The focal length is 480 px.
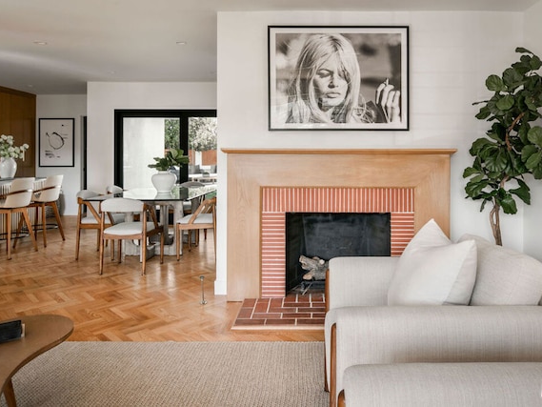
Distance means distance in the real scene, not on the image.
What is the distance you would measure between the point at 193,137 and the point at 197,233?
2.24 meters

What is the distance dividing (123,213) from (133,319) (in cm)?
275

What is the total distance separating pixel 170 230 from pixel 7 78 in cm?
358

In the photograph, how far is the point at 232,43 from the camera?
158 inches

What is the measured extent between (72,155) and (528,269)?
931cm

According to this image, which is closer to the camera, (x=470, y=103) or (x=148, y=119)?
(x=470, y=103)

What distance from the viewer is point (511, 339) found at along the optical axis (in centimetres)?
140

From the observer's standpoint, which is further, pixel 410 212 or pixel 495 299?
pixel 410 212

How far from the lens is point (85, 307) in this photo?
12.3 feet

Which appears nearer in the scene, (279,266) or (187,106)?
(279,266)

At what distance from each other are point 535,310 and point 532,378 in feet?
1.62

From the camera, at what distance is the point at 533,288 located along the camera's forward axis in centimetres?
160

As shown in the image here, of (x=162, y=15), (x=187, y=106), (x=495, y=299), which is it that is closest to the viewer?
(x=495, y=299)

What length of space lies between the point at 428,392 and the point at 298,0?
3.37 m

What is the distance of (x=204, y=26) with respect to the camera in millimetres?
4588

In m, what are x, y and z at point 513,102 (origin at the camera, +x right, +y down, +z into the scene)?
(1.68, -0.70, 3.25)

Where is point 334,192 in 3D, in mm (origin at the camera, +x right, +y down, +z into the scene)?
(534, -96, 3958)

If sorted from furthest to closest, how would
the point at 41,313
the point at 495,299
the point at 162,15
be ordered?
the point at 162,15, the point at 41,313, the point at 495,299

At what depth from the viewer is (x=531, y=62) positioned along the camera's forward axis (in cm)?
323

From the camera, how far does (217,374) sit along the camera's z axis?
2.53m

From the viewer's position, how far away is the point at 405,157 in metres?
3.84

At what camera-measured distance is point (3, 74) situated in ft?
23.8

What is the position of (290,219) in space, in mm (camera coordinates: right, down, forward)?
(165, 140, 4095)
